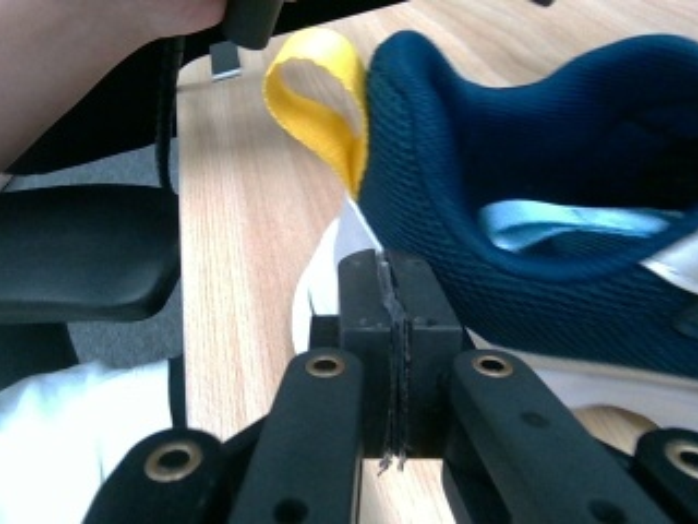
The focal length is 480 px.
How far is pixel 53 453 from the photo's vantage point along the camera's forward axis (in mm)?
217

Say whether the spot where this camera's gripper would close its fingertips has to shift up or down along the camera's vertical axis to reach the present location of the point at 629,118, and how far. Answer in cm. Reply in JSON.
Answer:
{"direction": "up", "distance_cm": 4.3}

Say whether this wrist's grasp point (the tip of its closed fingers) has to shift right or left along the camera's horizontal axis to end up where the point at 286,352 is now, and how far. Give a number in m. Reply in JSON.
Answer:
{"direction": "left", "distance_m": 0.030}

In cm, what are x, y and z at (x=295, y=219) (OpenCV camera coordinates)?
(-2.5, -2.0, 22.4)

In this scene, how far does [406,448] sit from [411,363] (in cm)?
1.6

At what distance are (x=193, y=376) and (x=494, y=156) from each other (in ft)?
0.429

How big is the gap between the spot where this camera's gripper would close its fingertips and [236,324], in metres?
0.095

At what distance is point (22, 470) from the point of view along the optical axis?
0.213 metres

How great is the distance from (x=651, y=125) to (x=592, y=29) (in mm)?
219

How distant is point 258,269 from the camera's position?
0.207 meters

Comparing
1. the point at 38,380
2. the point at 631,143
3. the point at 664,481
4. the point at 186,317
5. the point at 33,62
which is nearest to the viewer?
the point at 664,481

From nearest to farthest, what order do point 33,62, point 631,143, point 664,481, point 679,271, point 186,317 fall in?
point 664,481, point 679,271, point 631,143, point 186,317, point 33,62

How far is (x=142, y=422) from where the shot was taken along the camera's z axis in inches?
8.68

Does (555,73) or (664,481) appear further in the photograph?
(555,73)

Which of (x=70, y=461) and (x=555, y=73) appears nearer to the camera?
(x=555, y=73)

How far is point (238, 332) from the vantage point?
187 mm

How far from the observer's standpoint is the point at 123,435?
218mm

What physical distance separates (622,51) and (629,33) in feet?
0.725

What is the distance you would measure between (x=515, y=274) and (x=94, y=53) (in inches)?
9.26

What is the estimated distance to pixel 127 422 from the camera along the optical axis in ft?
0.728

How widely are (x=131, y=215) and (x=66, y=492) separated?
0.143 m

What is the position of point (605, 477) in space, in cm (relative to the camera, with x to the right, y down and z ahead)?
(2.7, 2.3, 5.1)

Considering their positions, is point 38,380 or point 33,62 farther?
point 38,380

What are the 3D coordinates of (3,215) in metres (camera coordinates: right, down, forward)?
(-0.207, -0.028, 0.278)

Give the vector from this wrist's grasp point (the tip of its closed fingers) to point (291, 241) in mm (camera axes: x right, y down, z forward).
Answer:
(-33, -16, 102)

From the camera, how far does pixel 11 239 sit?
263 millimetres

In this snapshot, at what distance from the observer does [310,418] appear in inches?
2.37
